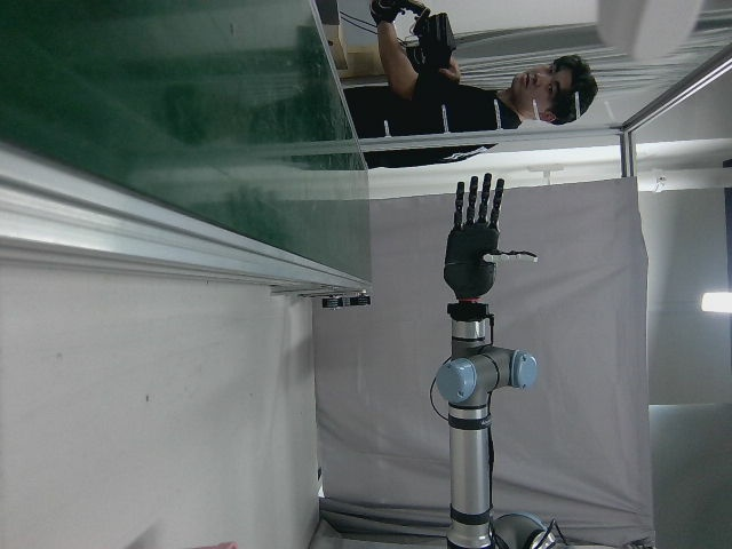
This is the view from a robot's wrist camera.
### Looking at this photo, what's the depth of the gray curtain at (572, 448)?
About 1.481 metres.

